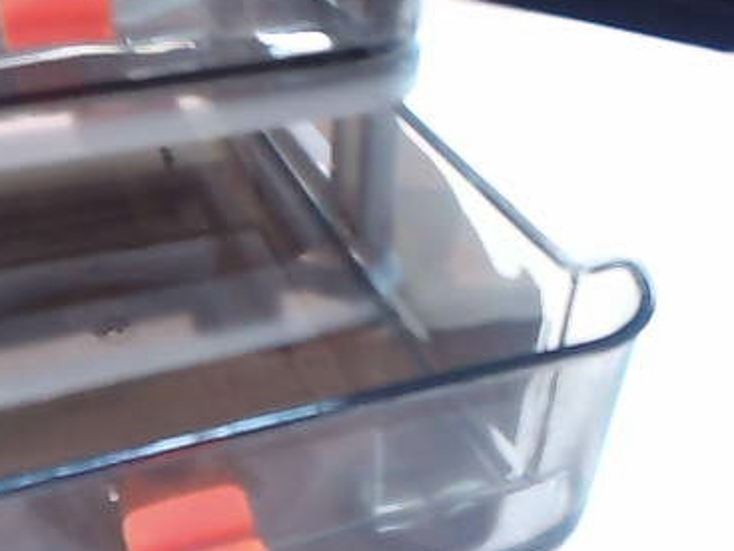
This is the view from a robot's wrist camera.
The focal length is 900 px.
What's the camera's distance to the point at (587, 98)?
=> ~0.550m
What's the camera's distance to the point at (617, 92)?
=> ~0.560m
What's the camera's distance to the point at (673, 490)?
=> ~0.285m
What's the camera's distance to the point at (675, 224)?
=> ~0.425m
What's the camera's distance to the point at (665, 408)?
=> ~0.317m
